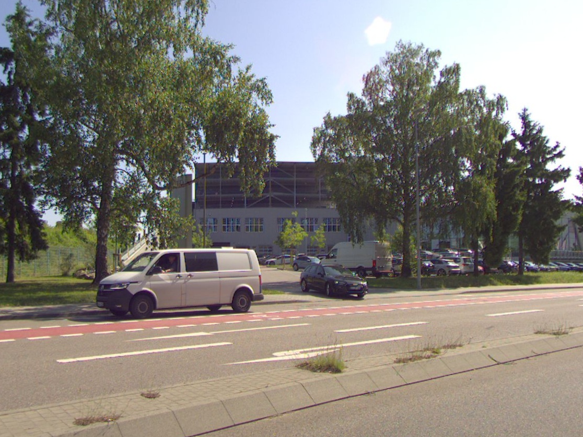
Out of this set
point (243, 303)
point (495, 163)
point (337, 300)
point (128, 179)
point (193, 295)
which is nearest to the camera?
point (193, 295)

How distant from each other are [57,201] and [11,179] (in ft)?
8.09

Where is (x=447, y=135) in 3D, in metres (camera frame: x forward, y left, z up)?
(32.43, -9.06, 4.66)

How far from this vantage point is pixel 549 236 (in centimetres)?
4432

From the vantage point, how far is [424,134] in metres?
33.5

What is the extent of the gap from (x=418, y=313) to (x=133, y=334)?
7.79 meters

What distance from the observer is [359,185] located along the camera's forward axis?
37.3 m

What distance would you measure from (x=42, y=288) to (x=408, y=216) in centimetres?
2493

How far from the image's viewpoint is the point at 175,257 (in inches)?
628

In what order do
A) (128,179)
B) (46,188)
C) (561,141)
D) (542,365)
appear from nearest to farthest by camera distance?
(542,365) < (46,188) < (128,179) < (561,141)

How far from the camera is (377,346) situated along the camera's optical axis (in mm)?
8321

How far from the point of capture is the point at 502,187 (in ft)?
130

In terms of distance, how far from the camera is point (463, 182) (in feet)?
112

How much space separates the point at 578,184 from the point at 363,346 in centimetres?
6847

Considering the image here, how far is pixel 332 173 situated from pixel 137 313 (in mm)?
24191

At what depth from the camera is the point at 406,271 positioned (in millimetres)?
36976

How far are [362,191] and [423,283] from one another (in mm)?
7216

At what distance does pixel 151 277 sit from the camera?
46.1 ft

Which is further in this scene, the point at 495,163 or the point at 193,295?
the point at 495,163

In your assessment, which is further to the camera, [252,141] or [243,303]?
[252,141]

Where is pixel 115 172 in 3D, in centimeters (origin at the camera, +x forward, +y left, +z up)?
(2230, 788, 203)

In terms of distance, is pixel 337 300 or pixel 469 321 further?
pixel 337 300

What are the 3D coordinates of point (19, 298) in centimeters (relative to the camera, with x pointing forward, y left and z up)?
(1651, 939, -263)
